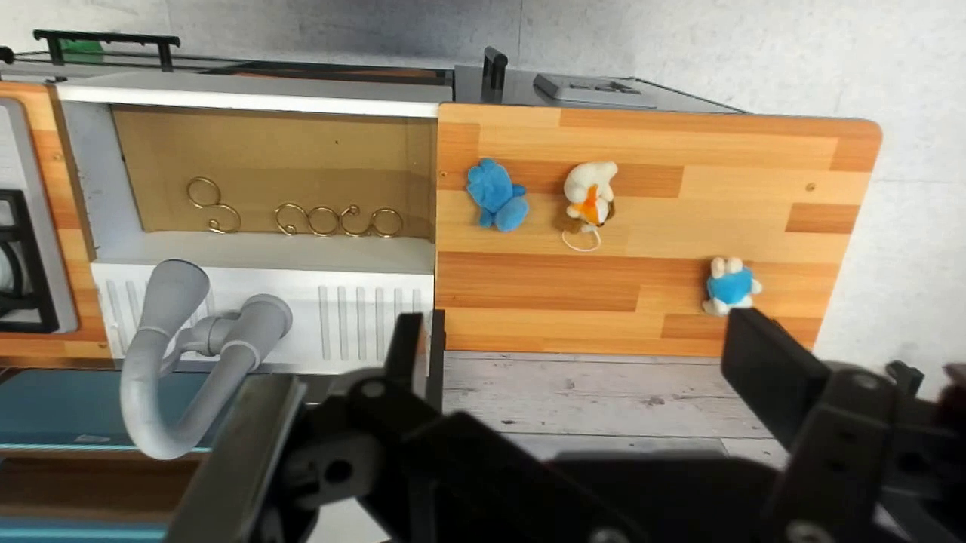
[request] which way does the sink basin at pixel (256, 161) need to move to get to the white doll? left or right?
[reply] right
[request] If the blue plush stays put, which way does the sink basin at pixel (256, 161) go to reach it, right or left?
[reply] right
